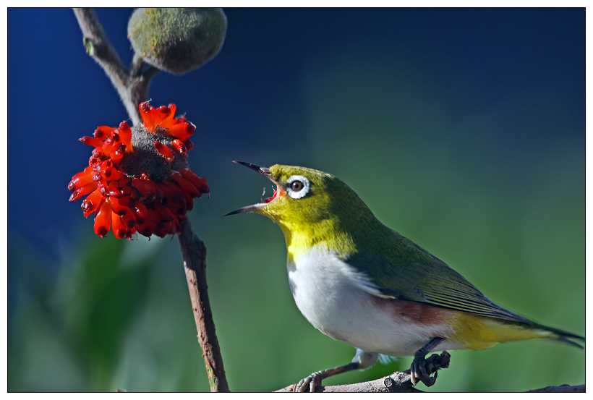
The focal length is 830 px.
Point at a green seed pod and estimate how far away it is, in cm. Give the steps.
Position in the image: (177, 36)
Edges: (128, 37), (224, 35)
Size in the image = √((224 − 128)² + (37 − 35)²) = 96 px
Real size ≈ 2.5 cm
Depth = focal length × real size ÷ size in the image = 830 × 2.5 ÷ 96 = 21.6 cm
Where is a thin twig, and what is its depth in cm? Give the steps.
Position in the image: (186, 236)
Edges: (94, 11), (227, 390)
Size in the image = √((227 − 94)² + (390 − 11)²) = 402 px
Real size ≈ 10.3 cm
Depth = focal length × real size ÷ size in the image = 830 × 10.3 ÷ 402 = 21.3 cm
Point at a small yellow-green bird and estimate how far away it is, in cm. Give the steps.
Position in the image: (377, 280)
Edges: (235, 161), (582, 346)
Size in the image = √((582 − 235)² + (346 − 161)²) = 393 px
Real size ≈ 10.6 cm
Depth = focal length × real size ÷ size in the image = 830 × 10.6 ÷ 393 = 22.4 cm
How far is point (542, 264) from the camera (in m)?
0.265
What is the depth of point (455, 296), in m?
0.225
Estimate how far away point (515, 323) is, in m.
0.221
